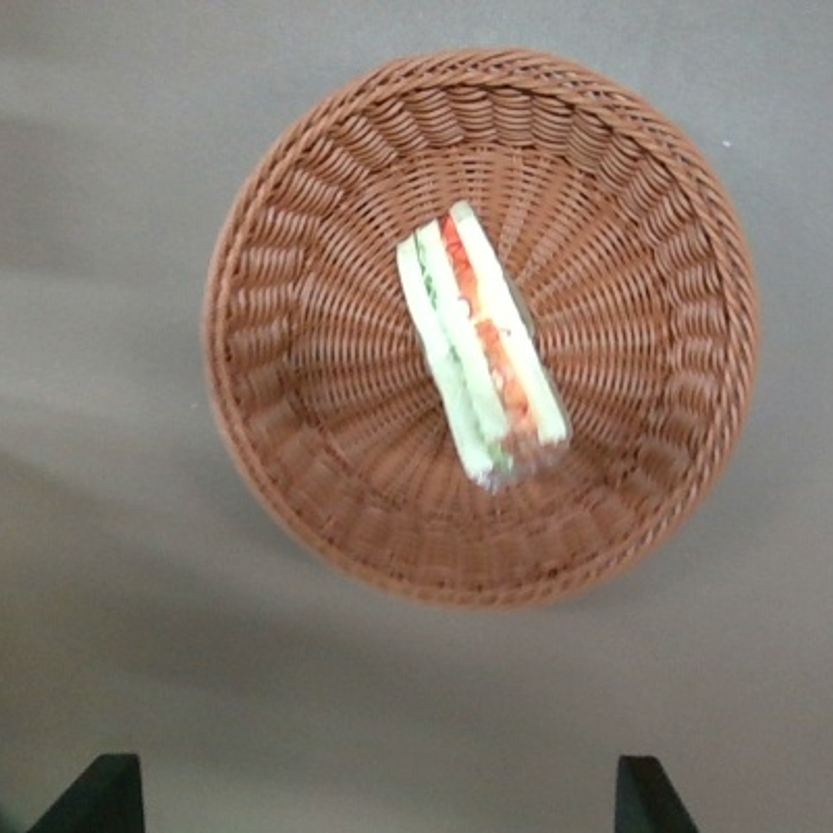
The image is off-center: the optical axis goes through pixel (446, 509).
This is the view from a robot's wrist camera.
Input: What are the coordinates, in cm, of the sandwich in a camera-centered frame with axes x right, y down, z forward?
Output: 1.8, -7.8, 38.3
